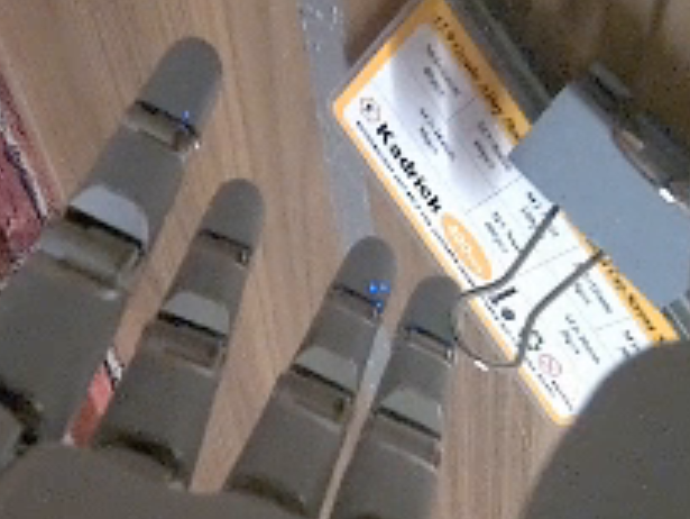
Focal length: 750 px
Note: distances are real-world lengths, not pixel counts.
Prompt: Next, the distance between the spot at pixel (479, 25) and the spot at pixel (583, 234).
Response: I'd say 57 mm.

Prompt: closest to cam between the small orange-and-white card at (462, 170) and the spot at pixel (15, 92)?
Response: The small orange-and-white card at (462, 170), it seems.

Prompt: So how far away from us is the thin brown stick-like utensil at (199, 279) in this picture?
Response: I can't tell, because I don't see any thin brown stick-like utensil.

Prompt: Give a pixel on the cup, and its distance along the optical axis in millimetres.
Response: This photo doesn't show any cup.

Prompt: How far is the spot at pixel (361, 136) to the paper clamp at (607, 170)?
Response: Best guess: 84 mm.

